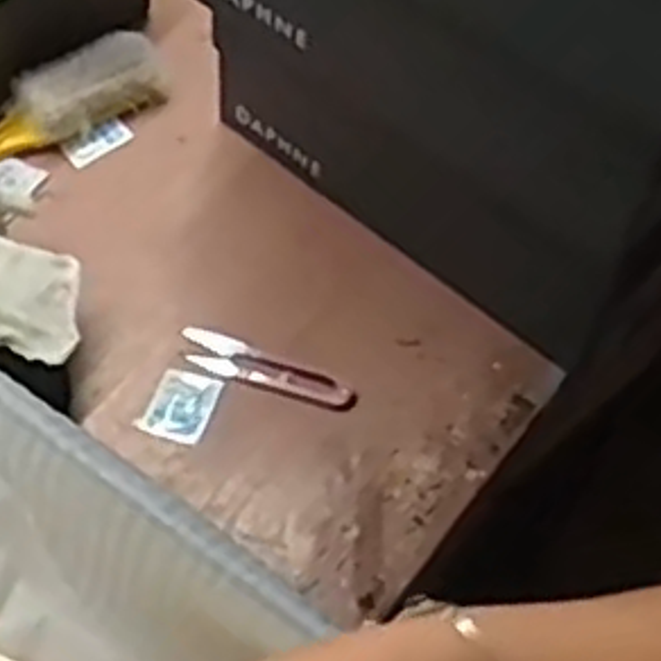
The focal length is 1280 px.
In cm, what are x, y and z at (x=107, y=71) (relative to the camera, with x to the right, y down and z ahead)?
(-14.1, -16.4, 81.9)

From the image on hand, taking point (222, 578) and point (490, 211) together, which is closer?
point (222, 578)

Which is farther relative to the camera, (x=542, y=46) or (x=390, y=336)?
(x=390, y=336)

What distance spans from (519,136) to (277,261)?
0.664 ft

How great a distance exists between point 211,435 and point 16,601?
152 mm

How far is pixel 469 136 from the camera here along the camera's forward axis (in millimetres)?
650

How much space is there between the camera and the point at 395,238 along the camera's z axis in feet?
2.58

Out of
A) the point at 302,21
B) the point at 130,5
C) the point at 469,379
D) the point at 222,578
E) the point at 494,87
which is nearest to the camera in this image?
the point at 222,578

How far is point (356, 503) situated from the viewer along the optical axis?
69.5 cm

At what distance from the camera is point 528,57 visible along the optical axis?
579 mm

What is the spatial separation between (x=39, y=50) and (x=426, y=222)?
27.4cm

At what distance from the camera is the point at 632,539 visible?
4.484 feet

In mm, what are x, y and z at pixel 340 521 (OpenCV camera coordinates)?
(5, 103, 688)

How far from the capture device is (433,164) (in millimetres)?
688

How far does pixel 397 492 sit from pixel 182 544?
174mm

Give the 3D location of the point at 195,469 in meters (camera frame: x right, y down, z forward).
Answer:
(-0.074, 0.077, 0.705)

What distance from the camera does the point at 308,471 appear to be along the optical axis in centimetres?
70.5

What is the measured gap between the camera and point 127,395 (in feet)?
2.40

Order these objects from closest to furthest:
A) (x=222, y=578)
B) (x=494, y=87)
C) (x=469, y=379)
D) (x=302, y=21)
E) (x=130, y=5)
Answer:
1. (x=222, y=578)
2. (x=494, y=87)
3. (x=302, y=21)
4. (x=469, y=379)
5. (x=130, y=5)

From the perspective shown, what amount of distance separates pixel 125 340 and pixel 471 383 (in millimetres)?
204

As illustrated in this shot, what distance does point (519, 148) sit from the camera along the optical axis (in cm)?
63.2

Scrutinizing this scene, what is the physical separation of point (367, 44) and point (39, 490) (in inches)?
10.74

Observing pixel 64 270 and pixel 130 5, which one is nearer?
pixel 64 270
